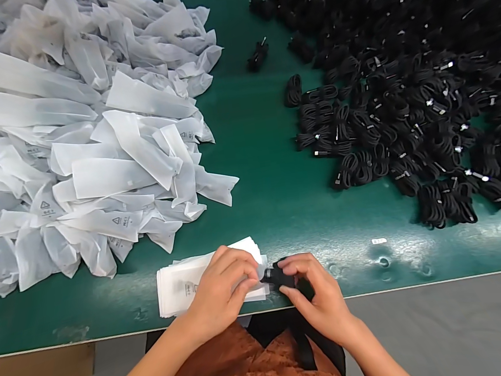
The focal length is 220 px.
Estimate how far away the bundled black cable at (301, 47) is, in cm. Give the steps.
Endpoints: (291, 38), (313, 58)
Actual size ~ 7.8 cm
Size in pixels = sqrt((313 - 291)**2 + (58 - 38)**2) = 30 px
Depth = focal length * actual size / size in pixels = 220 * 7.8 / 30 = 57.2 cm
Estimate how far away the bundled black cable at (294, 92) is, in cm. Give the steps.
Endpoints: (293, 75), (293, 107)
Actual size ~ 7.7 cm
Size in pixels = 107 - 75 = 32 px
Depth = focal length * actual size / size in pixels = 220 * 7.7 / 32 = 52.9 cm
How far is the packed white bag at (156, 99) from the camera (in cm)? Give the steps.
Endpoints: (111, 87), (197, 111)
Actual size ~ 17.1 cm
Size in pixels = sqrt((197 - 111)**2 + (111 - 87)**2) = 89 px
Depth = focal length * actual size / size in pixels = 220 * 17.1 / 89 = 42.3 cm
